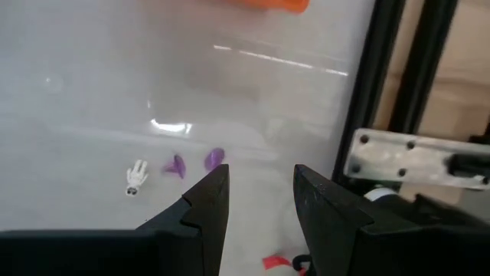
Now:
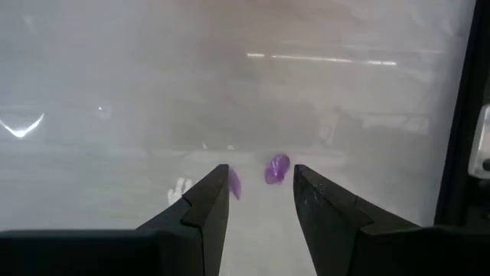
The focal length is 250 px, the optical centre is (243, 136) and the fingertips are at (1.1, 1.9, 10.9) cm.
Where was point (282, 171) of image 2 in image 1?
[219, 160]
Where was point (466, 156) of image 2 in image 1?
[344, 161]
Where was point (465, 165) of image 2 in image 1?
[343, 168]
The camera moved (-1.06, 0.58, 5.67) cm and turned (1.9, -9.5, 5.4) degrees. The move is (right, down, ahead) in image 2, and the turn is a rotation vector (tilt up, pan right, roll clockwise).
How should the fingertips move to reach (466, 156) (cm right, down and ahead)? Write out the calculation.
In image 1: (344, 161)
Lens distortion: small
With the camera's turn undone = (344, 161) rotated by (-1.9, 9.5, -5.4) degrees = (399, 159)
Shift in x = 399 − 466 = -67 px
Pixels from centre = 399 − 243 = 156 px
Depth = (focal length × move right − pixels from centre × move ahead) / shift = (250 × (-1.06) − 156 × 5.67) / (-67) = (-265 − 884.52) / (-67) = -1149.52 / (-67) = 17.2 cm
Right of the camera ≈ 15.6 cm
Down from the camera ≈ 1.3 cm
From the fingertips = (right, down, depth) − fingertips = (15.6, 1.3, 17.2) − (1.1, 1.9, 10.9) = (14.5, -0.6, 6.3) cm
Between the fingers? no
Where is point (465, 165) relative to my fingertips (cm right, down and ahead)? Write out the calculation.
In image 1: (343, 168)
Lens distortion: small
With the camera's turn undone = (343, 168) rotated by (-1.9, 9.5, -5.4) degrees = (399, 167)
Shift in x = 399 − 465 = -66 px
Pixels from centre = 399 − 243 = 156 px
Depth = (focal length × move right − pixels from centre × move ahead) / shift = (250 × (-1.06) − 156 × 5.67) / (-66) = (-265 − 884.52) / (-66) = -1149.52 / (-66) = 17.4 cm
Right of the camera ≈ 15.7 cm
Down from the camera ≈ 2.1 cm
From the fingertips = (right, down, depth) − fingertips = (15.7, 2.1, 17.4) − (1.1, 1.9, 10.9) = (14.6, 0.2, 6.5) cm
Between the fingers? no
